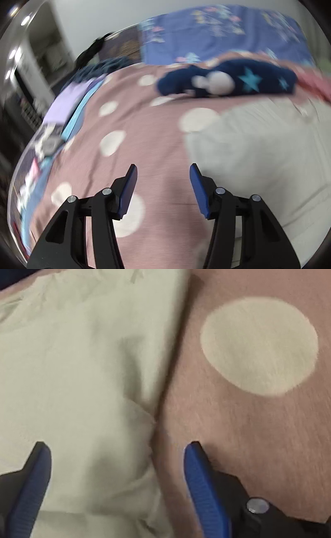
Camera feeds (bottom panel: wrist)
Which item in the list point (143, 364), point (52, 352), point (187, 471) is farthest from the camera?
point (52, 352)

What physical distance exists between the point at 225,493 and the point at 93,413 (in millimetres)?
97

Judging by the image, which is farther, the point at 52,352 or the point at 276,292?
the point at 52,352

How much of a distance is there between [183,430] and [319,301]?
11.8cm

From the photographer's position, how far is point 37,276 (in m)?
0.305

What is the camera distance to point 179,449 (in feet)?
0.440

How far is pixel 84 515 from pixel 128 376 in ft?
0.257

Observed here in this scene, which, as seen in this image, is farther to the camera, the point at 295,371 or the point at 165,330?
the point at 165,330

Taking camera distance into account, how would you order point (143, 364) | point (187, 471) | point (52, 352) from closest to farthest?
point (187, 471) → point (143, 364) → point (52, 352)

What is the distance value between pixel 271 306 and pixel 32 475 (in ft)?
0.518

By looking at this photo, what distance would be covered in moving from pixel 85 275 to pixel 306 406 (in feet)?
0.713

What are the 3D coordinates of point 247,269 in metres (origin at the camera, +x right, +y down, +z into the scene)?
(0.063, -0.095, 0.200)

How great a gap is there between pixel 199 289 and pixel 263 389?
0.091 meters

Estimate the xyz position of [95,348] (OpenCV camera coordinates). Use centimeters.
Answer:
(-4.5, -3.6, 19.2)

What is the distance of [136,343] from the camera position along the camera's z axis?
180 millimetres

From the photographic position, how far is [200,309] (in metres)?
0.180

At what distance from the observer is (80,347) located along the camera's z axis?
0.197 m

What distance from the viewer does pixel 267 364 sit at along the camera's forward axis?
149mm

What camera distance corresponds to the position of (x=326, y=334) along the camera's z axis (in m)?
0.149

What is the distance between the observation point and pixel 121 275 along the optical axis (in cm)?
23.3

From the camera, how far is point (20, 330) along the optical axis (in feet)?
0.770

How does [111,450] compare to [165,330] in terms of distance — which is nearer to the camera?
[111,450]

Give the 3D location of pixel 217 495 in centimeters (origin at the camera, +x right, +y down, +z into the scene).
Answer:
(1.6, 2.7, 8.6)
